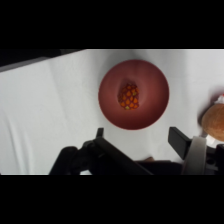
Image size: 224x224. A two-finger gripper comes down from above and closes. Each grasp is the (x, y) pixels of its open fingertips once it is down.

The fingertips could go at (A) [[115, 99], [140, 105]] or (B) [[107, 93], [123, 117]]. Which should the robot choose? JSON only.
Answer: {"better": "A", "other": "misses"}

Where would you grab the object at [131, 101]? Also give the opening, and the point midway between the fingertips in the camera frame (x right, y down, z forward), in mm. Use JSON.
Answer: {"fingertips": [[116, 105], [141, 86]], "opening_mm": 84, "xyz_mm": [44, -48, 328]}

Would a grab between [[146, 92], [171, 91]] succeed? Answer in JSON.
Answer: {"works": true}

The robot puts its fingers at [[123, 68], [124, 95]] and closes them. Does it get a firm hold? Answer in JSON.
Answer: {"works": false, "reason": "too_narrow"}

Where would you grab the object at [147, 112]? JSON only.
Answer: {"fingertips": [[106, 120], [122, 105]]}

